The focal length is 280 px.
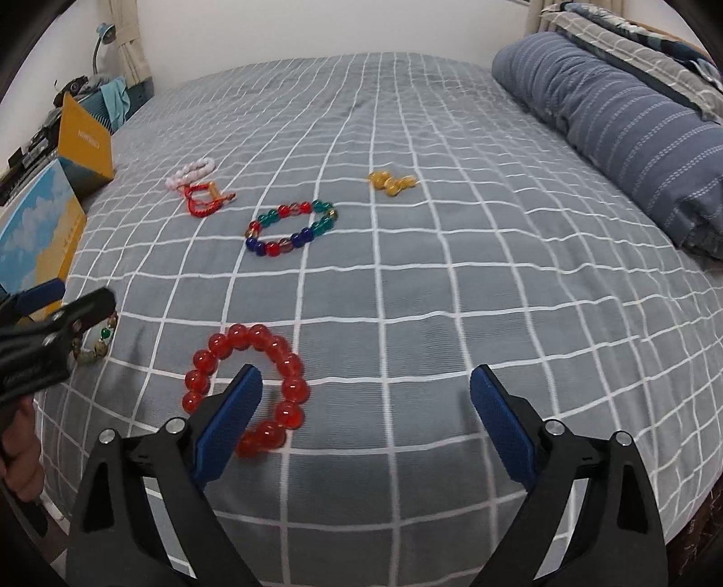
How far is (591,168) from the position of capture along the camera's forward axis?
0.356 m

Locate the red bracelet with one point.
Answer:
[296, 390]

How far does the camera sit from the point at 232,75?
71.2cm

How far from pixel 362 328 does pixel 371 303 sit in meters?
0.018

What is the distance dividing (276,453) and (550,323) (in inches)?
7.06

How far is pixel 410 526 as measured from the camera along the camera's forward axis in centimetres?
9.0

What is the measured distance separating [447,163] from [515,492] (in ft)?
1.017

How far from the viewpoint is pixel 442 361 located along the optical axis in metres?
0.144

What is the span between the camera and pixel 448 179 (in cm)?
25.6

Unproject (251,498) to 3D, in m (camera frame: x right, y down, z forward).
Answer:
(-0.054, 0.094, 0.093)

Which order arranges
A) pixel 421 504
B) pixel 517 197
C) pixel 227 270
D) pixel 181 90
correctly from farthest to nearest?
pixel 181 90, pixel 517 197, pixel 227 270, pixel 421 504

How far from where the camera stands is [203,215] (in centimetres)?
20.9

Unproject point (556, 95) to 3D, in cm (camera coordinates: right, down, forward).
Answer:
(43.0, -45.9, 40.5)

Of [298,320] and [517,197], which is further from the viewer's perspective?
[517,197]

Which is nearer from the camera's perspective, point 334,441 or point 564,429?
point 564,429

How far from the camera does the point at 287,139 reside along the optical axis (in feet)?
1.104

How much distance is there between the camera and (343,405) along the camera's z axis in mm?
128

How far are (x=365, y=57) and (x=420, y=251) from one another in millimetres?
973
